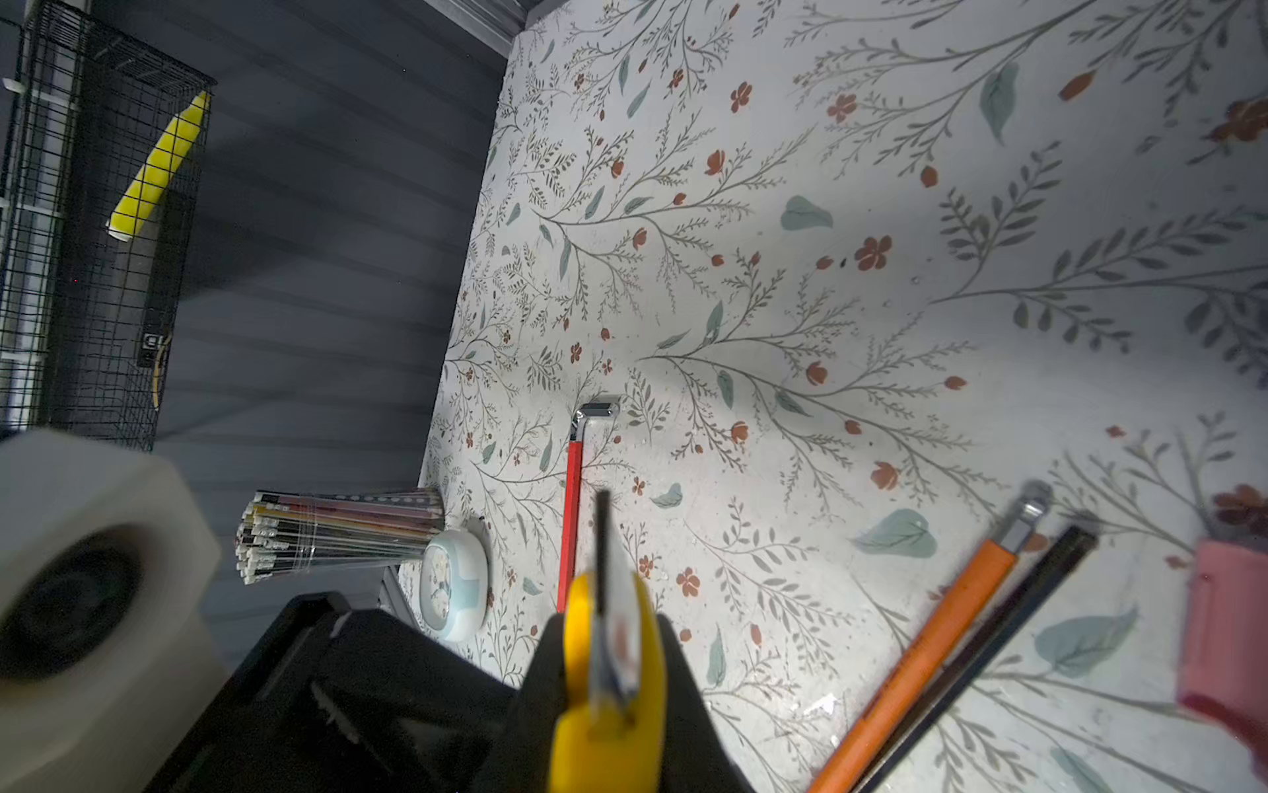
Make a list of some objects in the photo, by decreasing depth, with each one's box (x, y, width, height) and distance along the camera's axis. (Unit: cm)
pencil bundle: [235, 488, 209, 96]; 44.3 cm
yellow tube: [108, 92, 101, 150]; 33.0 cm
orange pen: [808, 481, 244, 312]; 16.8 cm
black pen: [853, 525, 245, 268]; 15.3 cm

